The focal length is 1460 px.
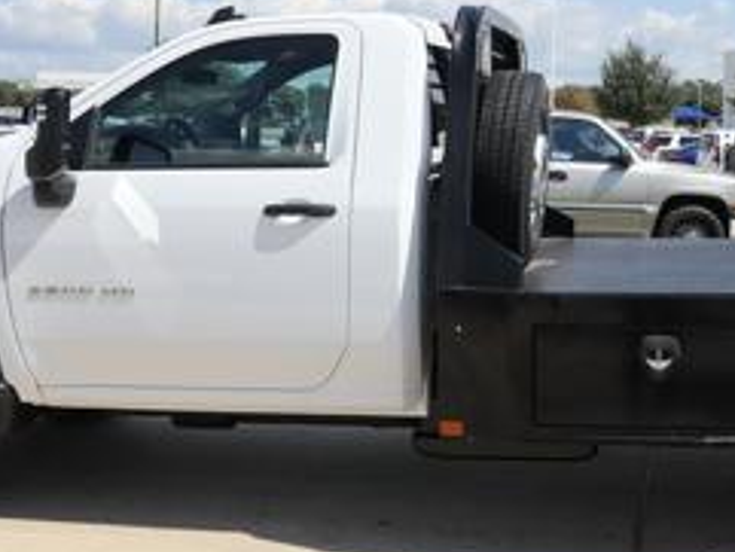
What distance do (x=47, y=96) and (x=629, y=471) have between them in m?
3.18

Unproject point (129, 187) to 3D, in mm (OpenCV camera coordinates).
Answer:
(-910, -347, 5852)

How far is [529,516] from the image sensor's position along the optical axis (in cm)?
622

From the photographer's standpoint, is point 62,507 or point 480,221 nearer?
point 480,221

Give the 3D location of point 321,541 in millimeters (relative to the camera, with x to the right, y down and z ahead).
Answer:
(-172, 1056, 5959)

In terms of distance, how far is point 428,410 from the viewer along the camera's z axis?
568 cm

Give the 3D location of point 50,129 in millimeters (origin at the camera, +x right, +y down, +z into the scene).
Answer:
(-1179, -555, 5708)

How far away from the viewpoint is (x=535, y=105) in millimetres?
5564

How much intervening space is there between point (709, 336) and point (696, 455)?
214 centimetres

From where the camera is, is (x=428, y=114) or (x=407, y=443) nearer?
(x=428, y=114)

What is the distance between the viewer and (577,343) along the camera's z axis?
17.6 feet

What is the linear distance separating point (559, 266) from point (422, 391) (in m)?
0.84

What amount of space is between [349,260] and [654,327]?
3.90 ft

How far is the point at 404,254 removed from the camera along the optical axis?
5.56 m

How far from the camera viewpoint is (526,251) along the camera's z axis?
18.1ft

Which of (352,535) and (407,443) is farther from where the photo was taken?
(407,443)

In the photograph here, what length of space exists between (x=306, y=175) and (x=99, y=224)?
0.84 meters

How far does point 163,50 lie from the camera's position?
5896 millimetres

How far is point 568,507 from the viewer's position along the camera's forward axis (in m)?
6.35

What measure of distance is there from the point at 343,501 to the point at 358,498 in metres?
0.08

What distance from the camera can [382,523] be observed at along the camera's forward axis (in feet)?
20.2
